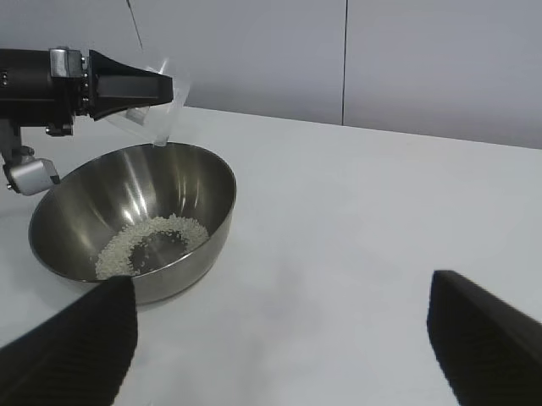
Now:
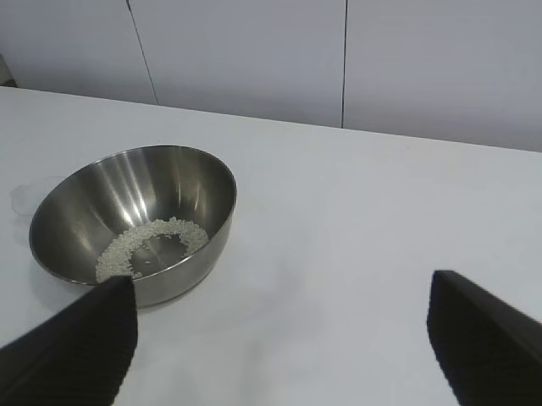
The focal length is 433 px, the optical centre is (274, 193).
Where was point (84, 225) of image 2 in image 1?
[84, 222]
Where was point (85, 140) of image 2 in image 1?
[85, 138]
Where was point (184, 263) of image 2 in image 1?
[183, 260]
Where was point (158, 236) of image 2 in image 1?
[158, 233]
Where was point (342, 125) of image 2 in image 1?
[343, 122]
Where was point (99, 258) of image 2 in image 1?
[99, 255]
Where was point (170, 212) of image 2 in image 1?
[170, 210]
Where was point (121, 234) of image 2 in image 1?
[121, 232]
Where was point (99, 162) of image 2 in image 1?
[98, 160]
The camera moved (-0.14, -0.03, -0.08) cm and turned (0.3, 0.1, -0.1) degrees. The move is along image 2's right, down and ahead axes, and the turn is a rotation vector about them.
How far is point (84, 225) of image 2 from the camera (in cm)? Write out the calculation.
In image 1: (84, 222)
Lens distortion: small
Without the rotation = (84, 222) rotated by (-0.3, -0.1, 0.1) degrees = (83, 224)
Disparity in x = 83 − 84 = -1 px, too small to triangulate
Depth by eye ≈ 49.7 cm
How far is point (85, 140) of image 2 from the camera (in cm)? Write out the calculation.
In image 1: (85, 138)
Lens distortion: small
Without the rotation = (85, 138) rotated by (-0.3, -0.1, 0.1) degrees = (84, 140)
Disparity in x = 84 − 85 = -1 px, too small to triangulate
Depth by eye ≈ 74.3 cm
